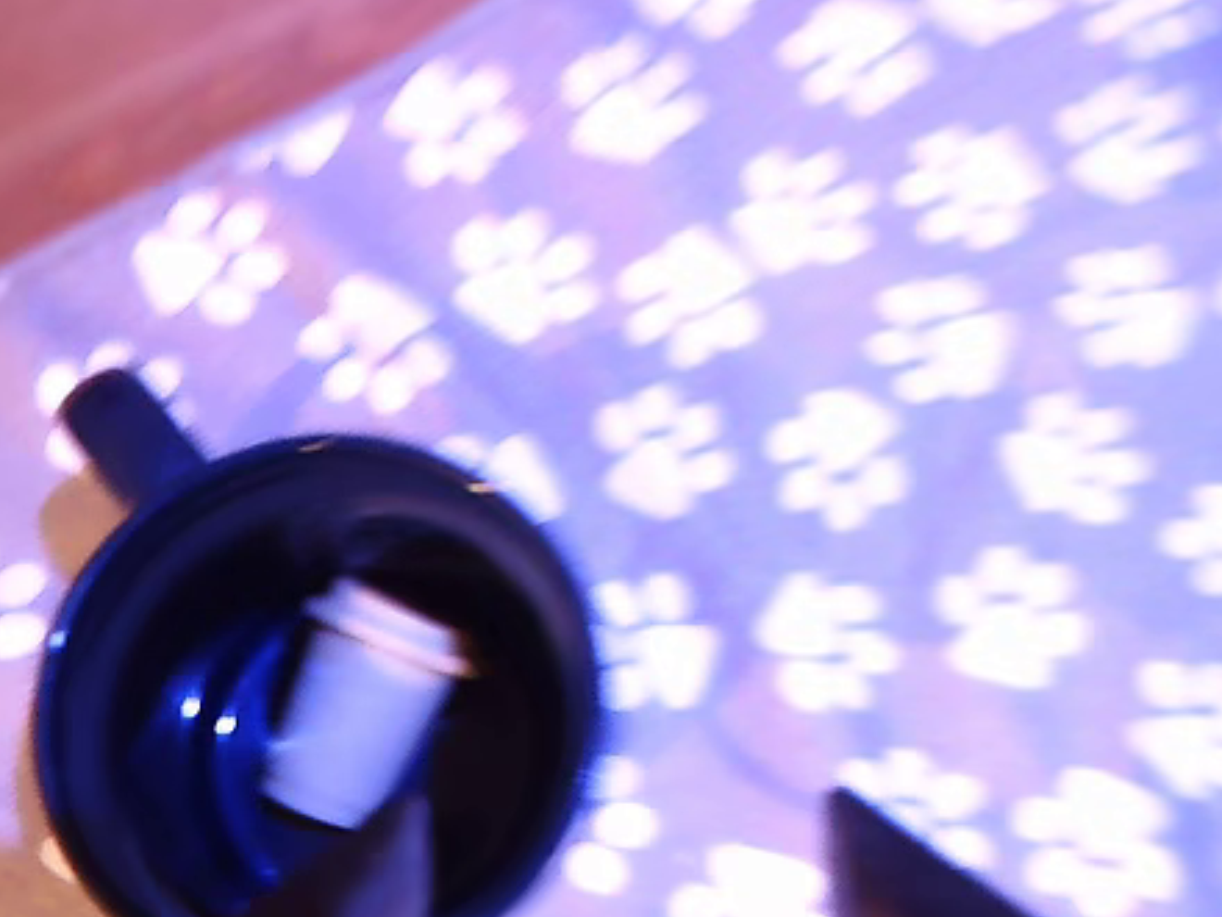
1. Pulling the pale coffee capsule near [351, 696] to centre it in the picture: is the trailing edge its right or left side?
Left
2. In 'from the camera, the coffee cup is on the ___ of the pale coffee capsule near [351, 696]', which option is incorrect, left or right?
Left
